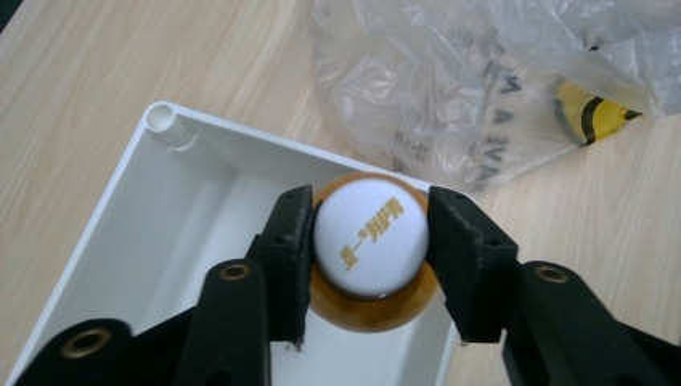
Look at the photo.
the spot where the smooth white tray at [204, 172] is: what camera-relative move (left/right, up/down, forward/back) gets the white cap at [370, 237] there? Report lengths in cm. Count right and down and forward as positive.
[-10.6, -2.6, +16.5]

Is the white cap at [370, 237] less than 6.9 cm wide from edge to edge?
Yes.

